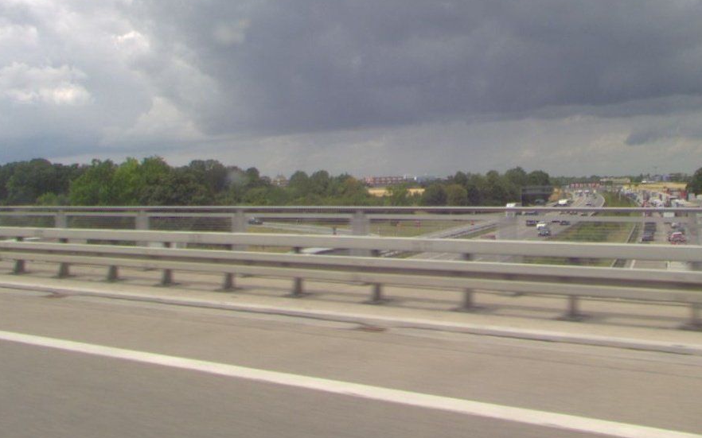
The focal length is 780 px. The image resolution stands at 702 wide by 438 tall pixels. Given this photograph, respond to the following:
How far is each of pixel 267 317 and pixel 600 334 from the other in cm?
408

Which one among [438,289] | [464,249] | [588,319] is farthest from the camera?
[438,289]

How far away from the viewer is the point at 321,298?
10552mm

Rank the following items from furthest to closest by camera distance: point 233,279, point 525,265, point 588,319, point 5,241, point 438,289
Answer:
1. point 5,241
2. point 233,279
3. point 438,289
4. point 525,265
5. point 588,319

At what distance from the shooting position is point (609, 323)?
8.27 meters

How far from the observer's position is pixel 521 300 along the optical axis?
9.76 metres

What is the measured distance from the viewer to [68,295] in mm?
12227

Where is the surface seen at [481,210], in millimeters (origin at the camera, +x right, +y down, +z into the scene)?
(1751, -108, 10259)

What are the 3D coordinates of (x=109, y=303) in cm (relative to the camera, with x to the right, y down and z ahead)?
(-333, 112, 1128)

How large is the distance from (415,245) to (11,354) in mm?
4514

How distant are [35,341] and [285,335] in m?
2.55

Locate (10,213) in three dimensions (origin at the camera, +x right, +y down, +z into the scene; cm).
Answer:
(-701, -13, 1692)

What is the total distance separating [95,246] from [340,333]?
6.06 metres

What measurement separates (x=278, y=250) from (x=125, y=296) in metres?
2.33

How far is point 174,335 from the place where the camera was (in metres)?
8.55

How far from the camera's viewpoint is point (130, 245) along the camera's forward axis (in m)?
12.6

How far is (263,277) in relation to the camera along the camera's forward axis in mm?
12681

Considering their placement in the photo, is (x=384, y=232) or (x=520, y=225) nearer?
(x=520, y=225)

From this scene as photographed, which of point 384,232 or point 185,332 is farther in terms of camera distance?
point 384,232

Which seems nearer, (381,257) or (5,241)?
(381,257)

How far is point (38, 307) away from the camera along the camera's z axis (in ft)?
35.9

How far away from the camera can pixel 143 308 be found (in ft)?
35.2

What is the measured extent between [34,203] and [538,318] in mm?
11432
